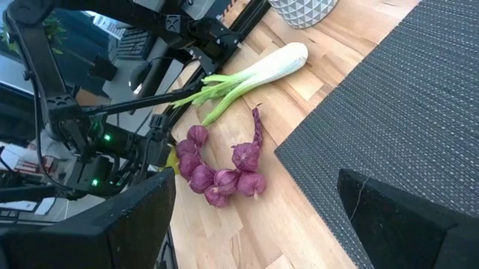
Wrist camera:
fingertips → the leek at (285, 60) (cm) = 39.0
